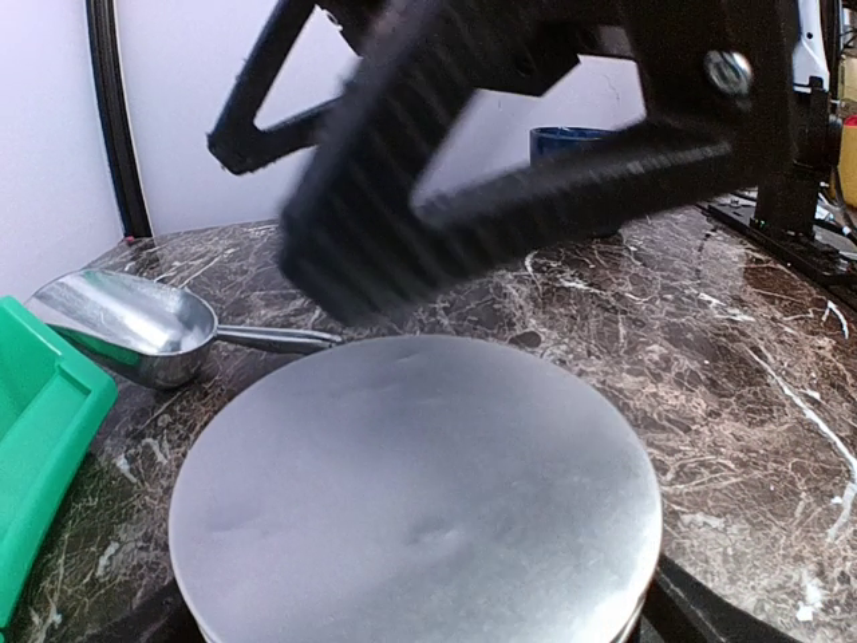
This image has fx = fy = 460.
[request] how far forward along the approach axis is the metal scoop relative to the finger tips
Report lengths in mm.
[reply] Looks like 125 millimeters.
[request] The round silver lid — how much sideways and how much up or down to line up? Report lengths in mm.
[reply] Move the gripper 2 millimeters to the left and 35 millimeters up.
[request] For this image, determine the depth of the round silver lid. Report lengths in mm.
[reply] About 70 millimeters from the camera.
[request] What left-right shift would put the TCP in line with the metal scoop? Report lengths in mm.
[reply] Roughly 140 millimeters to the left for the metal scoop.
